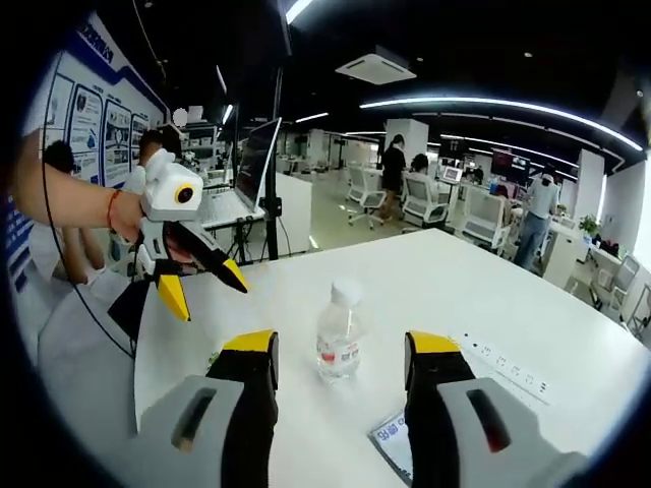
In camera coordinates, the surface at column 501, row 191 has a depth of 2.230 m.
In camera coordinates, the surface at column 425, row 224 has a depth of 2.727 m.
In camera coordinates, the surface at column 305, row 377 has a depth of 0.271 m.
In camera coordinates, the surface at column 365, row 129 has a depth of 5.234 m.
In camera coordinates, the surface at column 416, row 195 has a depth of 2.751 m.
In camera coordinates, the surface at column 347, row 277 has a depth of 0.555 m.
